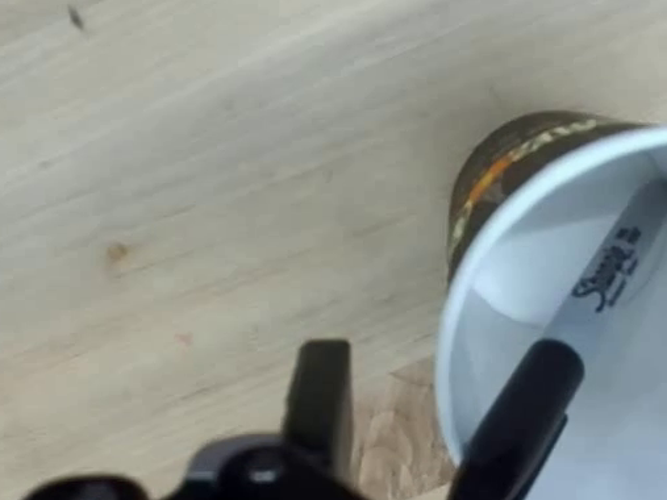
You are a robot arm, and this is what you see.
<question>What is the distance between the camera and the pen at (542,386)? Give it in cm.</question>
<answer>~17.9 cm</answer>
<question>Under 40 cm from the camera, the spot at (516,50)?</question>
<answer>Yes</answer>
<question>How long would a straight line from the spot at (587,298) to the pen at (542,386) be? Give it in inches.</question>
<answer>~1.3 in</answer>
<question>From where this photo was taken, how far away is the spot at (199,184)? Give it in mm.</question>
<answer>~273 mm</answer>
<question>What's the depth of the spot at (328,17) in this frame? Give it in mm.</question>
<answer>~260 mm</answer>
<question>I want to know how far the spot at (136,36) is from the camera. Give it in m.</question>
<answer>~0.262 m</answer>
